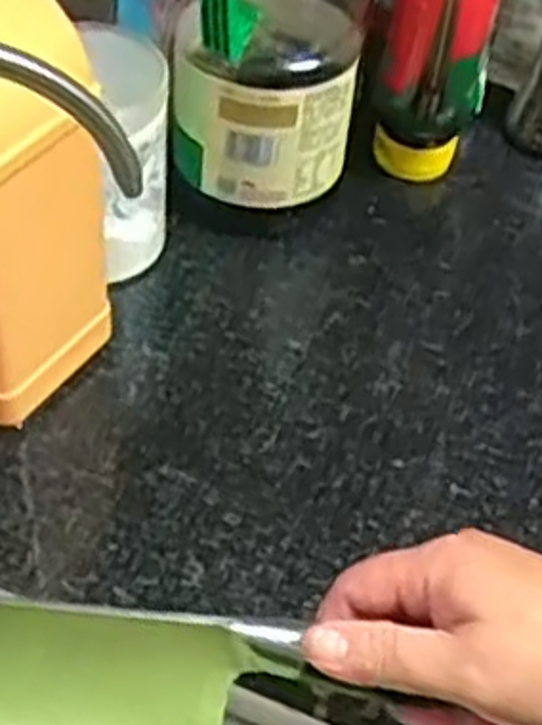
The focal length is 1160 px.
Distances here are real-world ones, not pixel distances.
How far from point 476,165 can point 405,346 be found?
188mm

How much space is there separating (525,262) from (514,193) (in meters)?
0.073

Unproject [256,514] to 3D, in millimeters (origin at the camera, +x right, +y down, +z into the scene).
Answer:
(-7, 75, 576)

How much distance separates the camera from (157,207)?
0.655m

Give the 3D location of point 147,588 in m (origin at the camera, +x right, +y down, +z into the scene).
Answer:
(-0.057, 0.105, 0.542)

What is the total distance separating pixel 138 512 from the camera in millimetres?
571

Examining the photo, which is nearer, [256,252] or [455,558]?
[455,558]

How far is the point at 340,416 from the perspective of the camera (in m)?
0.622

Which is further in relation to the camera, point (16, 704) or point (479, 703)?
point (16, 704)

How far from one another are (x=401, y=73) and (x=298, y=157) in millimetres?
88

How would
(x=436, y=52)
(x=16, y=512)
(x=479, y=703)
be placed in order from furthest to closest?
(x=436, y=52)
(x=16, y=512)
(x=479, y=703)

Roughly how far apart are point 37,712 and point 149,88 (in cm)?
31.6

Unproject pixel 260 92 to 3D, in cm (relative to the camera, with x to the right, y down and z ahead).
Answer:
(-0.6, -14.7, 62.8)

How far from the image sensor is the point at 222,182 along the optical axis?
0.681m

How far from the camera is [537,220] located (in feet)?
2.433

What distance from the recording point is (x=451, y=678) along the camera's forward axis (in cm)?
38.8

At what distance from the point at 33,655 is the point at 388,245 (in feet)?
1.194

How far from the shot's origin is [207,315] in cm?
66.5

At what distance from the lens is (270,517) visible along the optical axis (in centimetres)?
57.7

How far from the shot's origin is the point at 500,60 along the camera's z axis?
83.3 centimetres

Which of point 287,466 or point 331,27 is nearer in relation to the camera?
point 287,466

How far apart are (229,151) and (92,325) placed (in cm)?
13.1

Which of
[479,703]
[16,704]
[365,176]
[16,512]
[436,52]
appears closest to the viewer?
[479,703]
